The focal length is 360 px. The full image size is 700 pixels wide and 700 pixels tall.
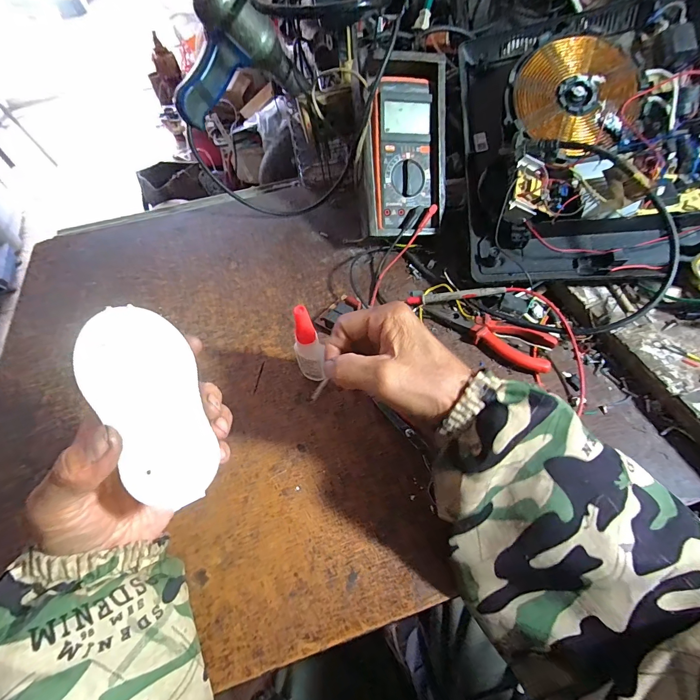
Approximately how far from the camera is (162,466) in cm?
20.9

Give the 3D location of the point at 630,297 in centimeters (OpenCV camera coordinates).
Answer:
(31.9, -5.9, 39.8)

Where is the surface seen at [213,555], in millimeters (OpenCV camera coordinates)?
(-113, 171, 295)

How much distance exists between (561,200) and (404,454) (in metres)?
0.336

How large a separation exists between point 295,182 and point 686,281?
0.562 meters

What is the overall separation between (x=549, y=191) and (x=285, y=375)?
1.193 feet

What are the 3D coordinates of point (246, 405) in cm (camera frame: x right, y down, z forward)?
(-10.8, 5.8, 37.4)

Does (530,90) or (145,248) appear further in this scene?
(145,248)

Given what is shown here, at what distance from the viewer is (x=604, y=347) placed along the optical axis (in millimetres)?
381

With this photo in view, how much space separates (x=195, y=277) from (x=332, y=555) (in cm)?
38.6

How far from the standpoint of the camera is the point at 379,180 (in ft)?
1.504

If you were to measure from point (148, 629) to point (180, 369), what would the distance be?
0.530 ft

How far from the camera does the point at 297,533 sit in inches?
11.83

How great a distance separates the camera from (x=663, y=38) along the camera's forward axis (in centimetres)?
44.7

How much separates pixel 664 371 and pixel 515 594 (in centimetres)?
26.2

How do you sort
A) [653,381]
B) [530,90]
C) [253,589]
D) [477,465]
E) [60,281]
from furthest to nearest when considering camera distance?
[60,281]
[530,90]
[653,381]
[253,589]
[477,465]

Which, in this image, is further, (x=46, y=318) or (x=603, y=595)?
(x=46, y=318)

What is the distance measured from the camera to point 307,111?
0.479m

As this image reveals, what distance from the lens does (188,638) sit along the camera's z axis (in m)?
0.233

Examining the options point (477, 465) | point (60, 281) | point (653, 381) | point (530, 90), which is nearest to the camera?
point (477, 465)

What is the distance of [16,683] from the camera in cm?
18.0

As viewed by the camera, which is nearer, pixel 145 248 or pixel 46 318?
pixel 46 318

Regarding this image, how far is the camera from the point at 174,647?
0.741 ft
